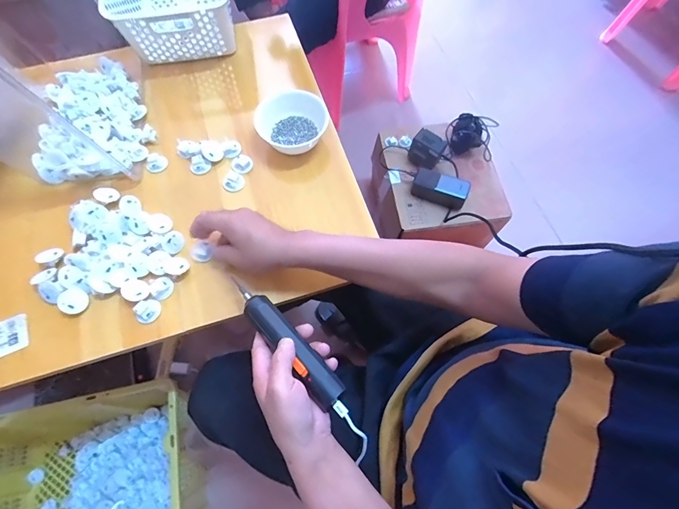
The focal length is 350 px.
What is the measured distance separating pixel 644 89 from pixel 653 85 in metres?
0.047

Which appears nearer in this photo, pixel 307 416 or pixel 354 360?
pixel 307 416

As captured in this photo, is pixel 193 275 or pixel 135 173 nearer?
pixel 193 275

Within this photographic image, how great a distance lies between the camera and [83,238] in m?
0.502

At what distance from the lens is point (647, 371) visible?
20.1 cm

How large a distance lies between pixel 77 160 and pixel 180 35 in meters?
0.275

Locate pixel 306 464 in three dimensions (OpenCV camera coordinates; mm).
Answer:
(-32, 202, 335)

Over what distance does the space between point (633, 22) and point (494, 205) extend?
5.749 ft

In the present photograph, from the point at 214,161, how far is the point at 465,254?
1.362 ft

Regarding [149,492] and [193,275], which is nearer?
[193,275]

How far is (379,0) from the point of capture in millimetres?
910

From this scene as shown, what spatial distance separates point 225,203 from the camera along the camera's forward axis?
542mm

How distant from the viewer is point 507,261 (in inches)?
14.15

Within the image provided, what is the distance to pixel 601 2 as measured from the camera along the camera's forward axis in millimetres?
1456

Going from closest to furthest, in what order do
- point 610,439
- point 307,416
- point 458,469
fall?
point 610,439 → point 458,469 → point 307,416

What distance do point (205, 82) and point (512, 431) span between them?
0.743 metres

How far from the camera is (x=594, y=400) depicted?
0.226m

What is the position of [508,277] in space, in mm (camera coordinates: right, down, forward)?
(170, 23, 352)

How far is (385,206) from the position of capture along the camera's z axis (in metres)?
0.946

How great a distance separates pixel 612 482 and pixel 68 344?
0.571m

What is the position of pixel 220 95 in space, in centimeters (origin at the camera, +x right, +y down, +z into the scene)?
(-24.2, -32.5, 71.0)

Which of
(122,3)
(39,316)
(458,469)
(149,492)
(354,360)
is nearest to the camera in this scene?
(458,469)

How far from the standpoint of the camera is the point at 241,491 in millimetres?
851
